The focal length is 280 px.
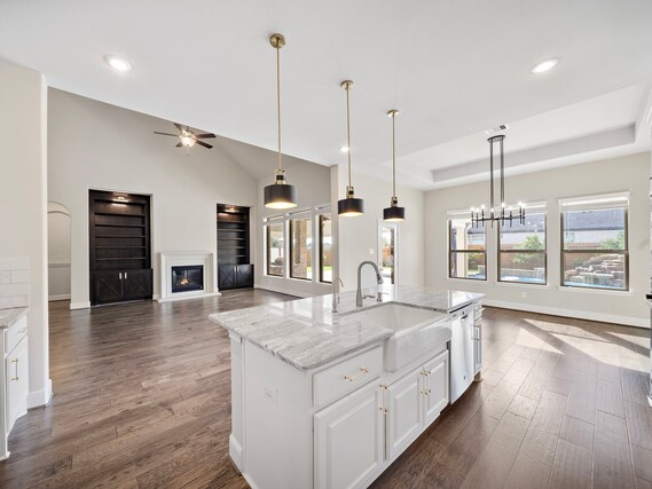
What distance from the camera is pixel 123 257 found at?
6782 millimetres

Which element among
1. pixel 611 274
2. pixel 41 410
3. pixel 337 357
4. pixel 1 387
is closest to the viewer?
pixel 337 357

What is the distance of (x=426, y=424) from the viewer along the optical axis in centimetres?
201

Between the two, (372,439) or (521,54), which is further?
(521,54)

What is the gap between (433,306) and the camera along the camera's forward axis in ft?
7.57

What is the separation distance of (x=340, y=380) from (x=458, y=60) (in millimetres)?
2550

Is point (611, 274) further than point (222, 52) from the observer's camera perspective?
Yes

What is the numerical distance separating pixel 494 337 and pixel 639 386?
150cm

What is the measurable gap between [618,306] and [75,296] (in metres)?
10.5

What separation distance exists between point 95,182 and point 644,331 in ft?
35.2

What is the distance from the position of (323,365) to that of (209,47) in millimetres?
2338

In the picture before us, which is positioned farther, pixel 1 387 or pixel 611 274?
pixel 611 274

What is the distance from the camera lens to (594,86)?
274 centimetres

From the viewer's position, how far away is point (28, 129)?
2124 millimetres

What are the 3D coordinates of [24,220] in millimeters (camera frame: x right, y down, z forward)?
(-2469, -198, 2103)

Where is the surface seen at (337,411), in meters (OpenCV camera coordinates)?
(0.05, 0.79, 1.30)

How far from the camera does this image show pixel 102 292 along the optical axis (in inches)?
243

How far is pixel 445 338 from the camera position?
85.9 inches

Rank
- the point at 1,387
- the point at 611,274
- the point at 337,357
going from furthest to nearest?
the point at 611,274
the point at 1,387
the point at 337,357

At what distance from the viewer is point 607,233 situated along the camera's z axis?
5091mm

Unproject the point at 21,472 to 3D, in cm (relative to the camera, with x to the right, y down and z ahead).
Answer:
(-187, 139, 157)

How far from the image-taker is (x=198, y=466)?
1.69 m

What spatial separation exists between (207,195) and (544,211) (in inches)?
318
